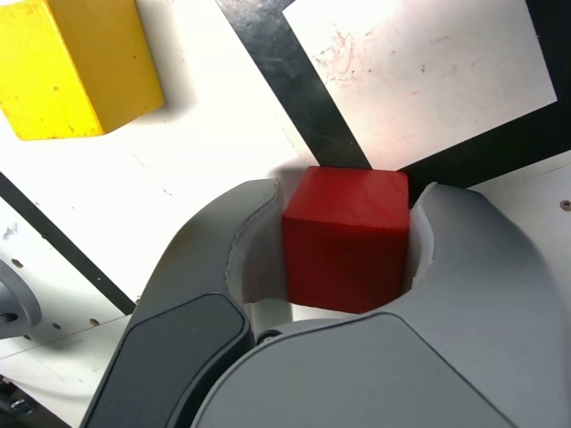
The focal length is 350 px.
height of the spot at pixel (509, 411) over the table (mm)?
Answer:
97
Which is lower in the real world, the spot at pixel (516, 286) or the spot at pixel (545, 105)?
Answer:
spot at pixel (545, 105)
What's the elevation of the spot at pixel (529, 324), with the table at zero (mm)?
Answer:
80
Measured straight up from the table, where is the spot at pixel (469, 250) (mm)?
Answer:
62
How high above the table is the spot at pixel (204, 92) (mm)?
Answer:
0
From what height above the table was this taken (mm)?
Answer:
129
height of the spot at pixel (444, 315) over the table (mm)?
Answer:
81
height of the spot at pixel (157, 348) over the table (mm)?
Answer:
97
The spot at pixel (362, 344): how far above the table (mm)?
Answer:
91
